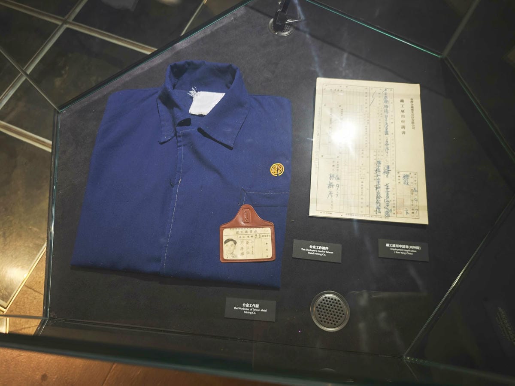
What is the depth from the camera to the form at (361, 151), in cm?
68.7
